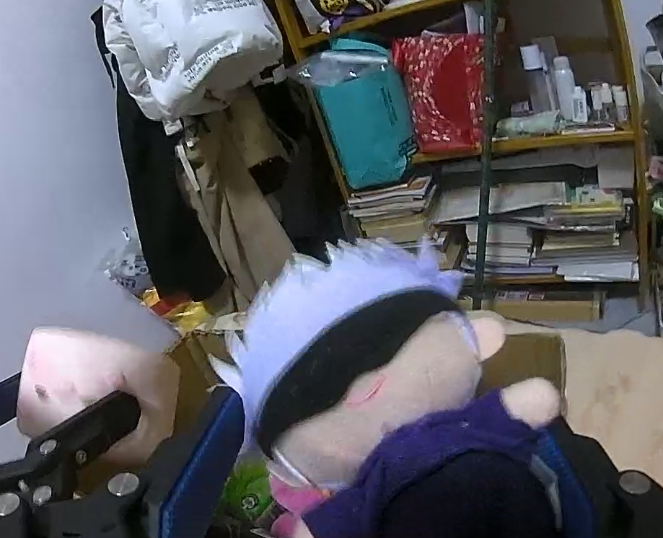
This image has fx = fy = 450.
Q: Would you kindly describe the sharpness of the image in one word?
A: Soft
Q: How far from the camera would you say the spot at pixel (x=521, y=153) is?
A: 34.4 inches
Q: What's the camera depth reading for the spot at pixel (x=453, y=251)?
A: 40.5 inches
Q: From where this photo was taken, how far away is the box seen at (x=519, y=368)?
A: 7.8 inches
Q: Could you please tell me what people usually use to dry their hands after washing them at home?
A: A hand towel
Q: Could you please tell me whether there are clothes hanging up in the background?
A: Yes, there are.
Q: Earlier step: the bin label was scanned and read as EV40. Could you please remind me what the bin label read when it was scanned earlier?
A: The bin label read EV40.
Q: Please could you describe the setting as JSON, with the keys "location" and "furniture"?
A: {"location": "indoor room", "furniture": "shelving unit"}
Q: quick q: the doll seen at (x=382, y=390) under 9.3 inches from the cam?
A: Yes
